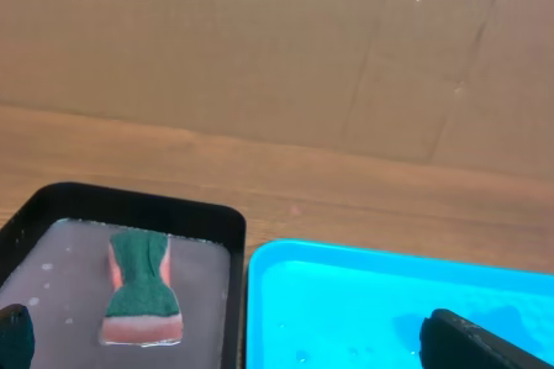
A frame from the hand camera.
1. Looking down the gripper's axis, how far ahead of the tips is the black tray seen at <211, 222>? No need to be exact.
Still 25 centimetres.
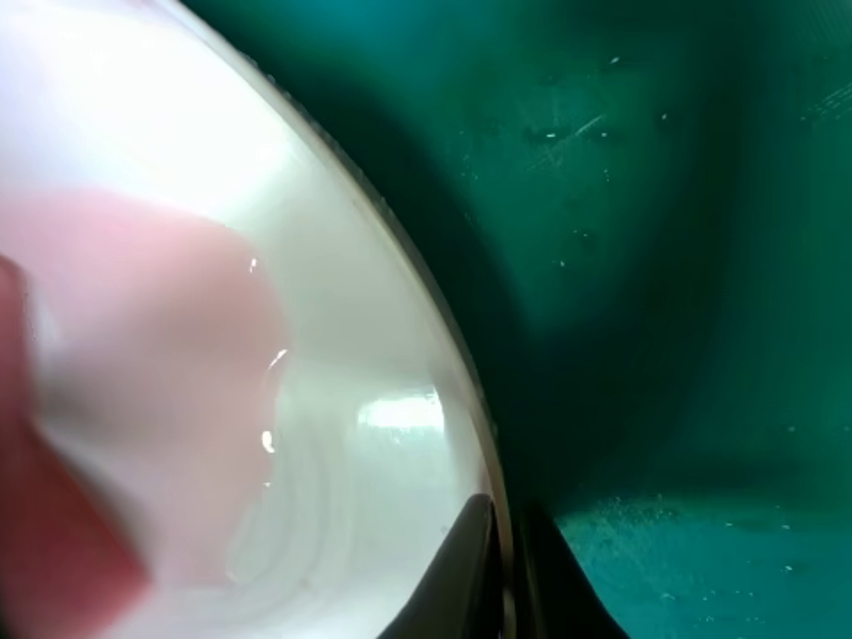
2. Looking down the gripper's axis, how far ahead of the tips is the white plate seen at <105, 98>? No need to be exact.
Still 2 centimetres.
